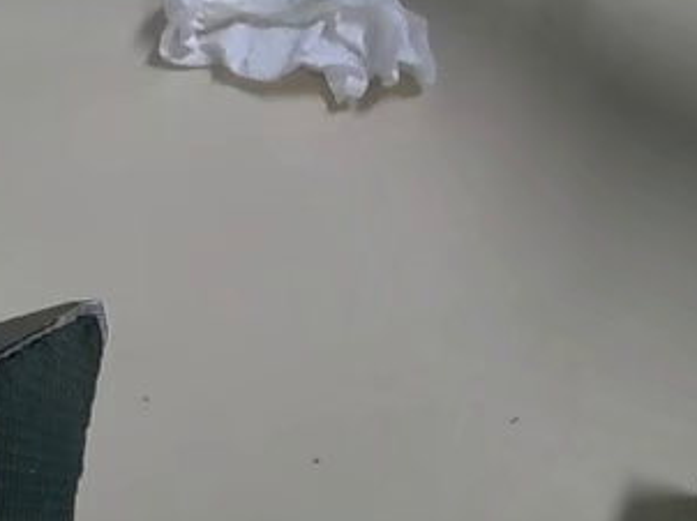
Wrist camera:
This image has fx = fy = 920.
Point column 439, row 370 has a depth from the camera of 21.3cm.
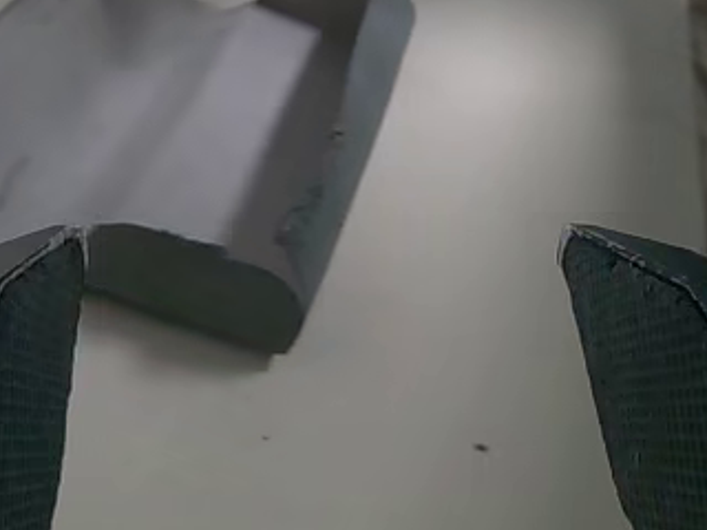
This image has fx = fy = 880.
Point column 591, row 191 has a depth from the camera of 29.3cm.
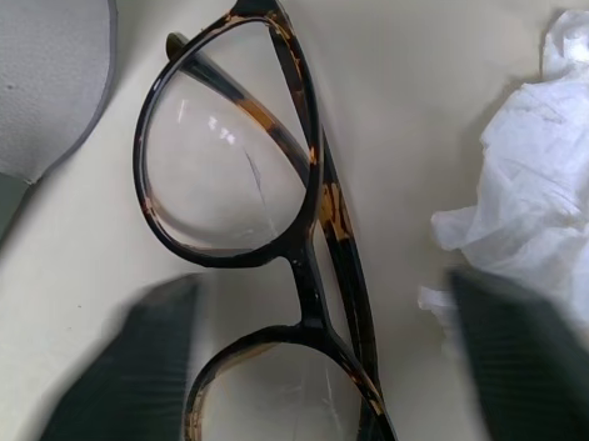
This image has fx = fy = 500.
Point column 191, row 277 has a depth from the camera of 11.7cm.
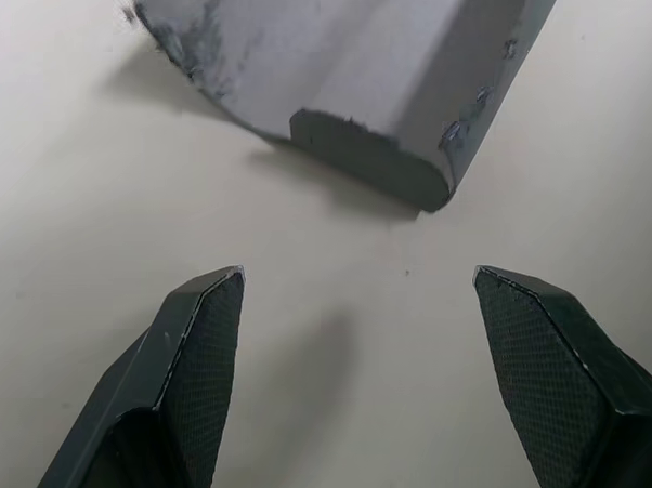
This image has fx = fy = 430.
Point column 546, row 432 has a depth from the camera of 7.2cm.
